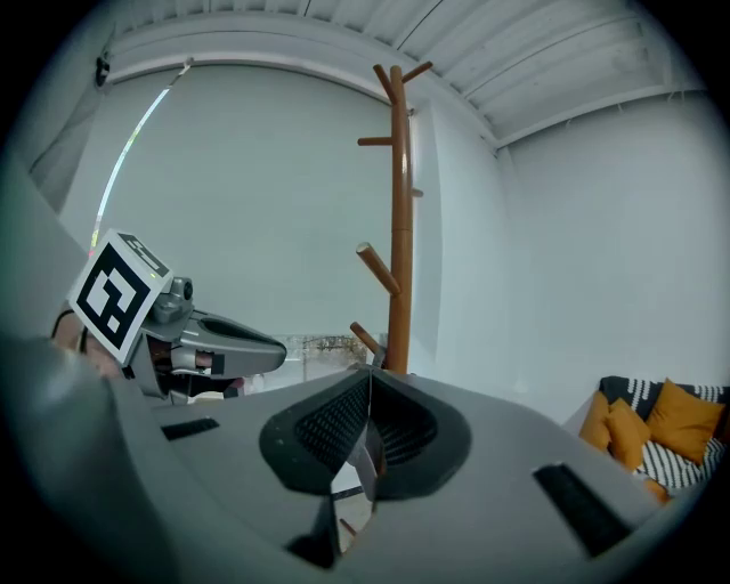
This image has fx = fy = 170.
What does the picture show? A fisheye view over a grey gripper shows a wooden coat rack in a pale room, with another gripper bearing a marker cube on the left and orange cushions on the right.
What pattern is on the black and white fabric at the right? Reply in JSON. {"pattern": "striped"}
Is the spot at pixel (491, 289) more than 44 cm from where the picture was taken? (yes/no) yes
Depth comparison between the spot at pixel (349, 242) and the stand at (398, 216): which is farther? spot at pixel (349, 242)
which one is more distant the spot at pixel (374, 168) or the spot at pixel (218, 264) spot at pixel (374, 168)
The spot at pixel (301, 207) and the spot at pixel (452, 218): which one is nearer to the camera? spot at pixel (301, 207)
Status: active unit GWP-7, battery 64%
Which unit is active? The active unit is GWP-7.
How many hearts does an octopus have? An octopus has three hearts.
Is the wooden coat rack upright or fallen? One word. Upright
